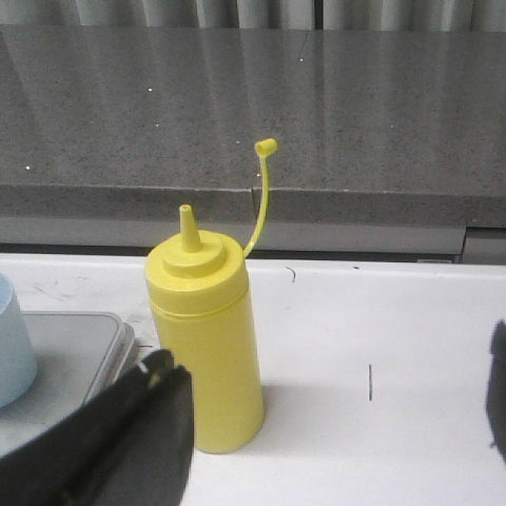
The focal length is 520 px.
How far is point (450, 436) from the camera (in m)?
0.403
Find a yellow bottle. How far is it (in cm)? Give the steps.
Pixel: (196, 273)
Edge pixels: (158, 334), (253, 322)
Apparent size = √((253 − 158)² + (334 − 322)²) = 96 px
Real size ≈ 5.9 cm
Distance = focal length × real size / apparent size = 520 × 5.9 / 96 = 32.0 cm
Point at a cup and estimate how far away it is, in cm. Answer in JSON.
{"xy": [14, 358], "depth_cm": 35.9}
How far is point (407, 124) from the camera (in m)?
0.656
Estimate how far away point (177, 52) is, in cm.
91.2
